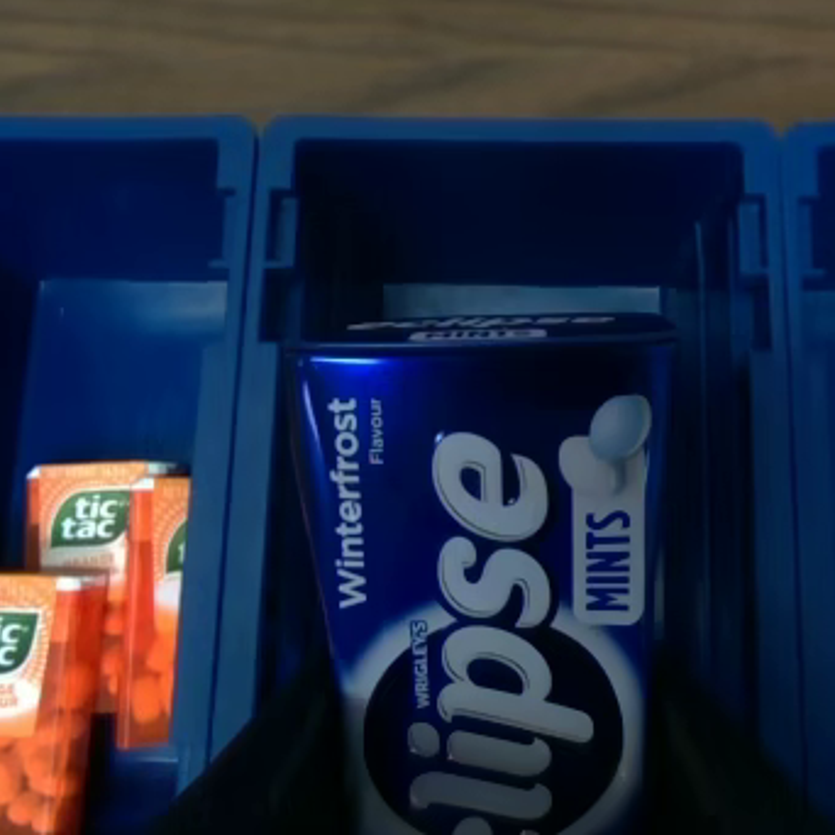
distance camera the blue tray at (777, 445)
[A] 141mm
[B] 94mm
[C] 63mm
[A]
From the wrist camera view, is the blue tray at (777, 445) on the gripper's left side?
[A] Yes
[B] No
[B]
